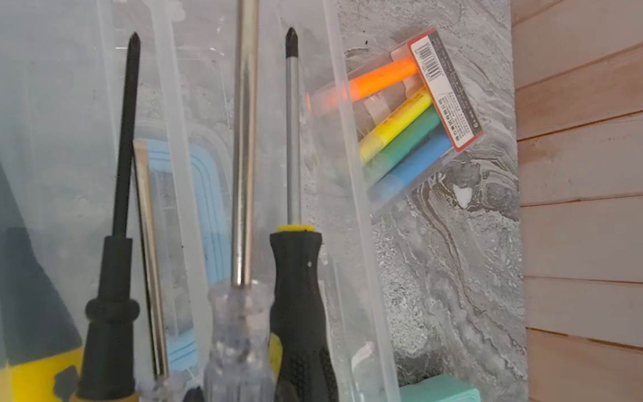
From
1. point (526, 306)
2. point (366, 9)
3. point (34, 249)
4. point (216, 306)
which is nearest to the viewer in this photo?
point (216, 306)

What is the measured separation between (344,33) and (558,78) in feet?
0.856

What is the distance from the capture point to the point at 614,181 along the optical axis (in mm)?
414

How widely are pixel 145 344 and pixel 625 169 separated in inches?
17.25

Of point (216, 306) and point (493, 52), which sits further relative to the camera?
point (493, 52)

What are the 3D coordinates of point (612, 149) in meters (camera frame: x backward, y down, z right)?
(-0.416, -0.044, 0.252)

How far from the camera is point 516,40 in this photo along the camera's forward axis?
49.2cm

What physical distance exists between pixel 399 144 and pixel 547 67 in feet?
0.812

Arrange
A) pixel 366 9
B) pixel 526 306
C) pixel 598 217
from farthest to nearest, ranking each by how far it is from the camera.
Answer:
pixel 526 306 → pixel 598 217 → pixel 366 9

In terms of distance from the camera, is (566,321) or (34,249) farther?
(566,321)

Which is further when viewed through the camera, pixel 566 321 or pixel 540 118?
pixel 540 118

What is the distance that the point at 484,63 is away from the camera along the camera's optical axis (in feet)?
1.292

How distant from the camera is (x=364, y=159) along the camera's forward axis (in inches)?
11.70

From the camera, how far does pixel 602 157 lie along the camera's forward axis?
423mm

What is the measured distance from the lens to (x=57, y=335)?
0.375ft

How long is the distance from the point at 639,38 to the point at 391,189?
270 millimetres

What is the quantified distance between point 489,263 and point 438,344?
0.084 metres

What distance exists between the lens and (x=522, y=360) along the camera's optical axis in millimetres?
383

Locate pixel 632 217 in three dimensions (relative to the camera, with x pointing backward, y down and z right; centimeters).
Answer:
(-40.2, 1.3, 25.7)

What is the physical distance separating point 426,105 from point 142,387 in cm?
28.6

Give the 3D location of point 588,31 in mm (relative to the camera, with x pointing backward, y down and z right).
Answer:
(-438, -155, 247)

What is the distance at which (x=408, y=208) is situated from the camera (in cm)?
32.8

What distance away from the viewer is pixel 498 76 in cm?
40.2
